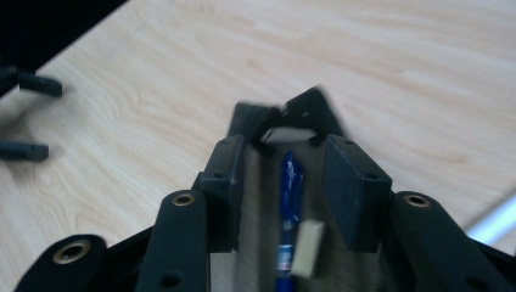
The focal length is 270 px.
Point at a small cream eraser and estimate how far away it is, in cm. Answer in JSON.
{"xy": [310, 228], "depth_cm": 18.8}
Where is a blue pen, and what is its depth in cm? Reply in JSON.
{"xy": [291, 196], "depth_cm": 20.1}
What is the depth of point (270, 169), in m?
0.218
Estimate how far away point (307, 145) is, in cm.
22.3
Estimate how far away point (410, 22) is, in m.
0.270
